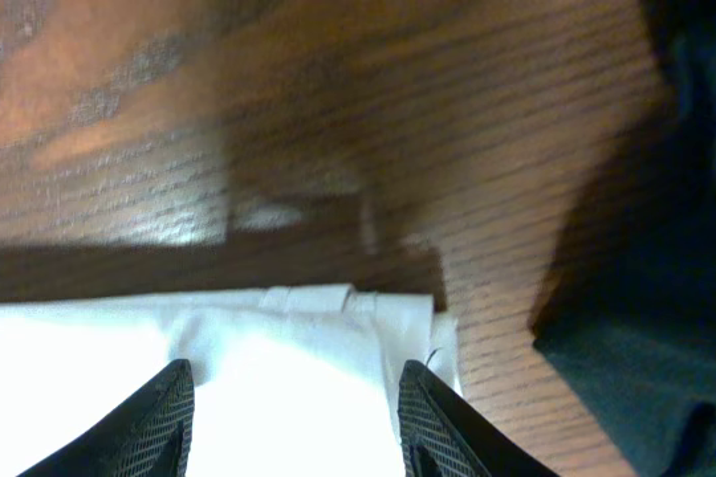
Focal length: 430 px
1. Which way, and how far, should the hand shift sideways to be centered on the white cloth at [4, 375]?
left: 3.3 inches
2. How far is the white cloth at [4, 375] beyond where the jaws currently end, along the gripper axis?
0.9 inches
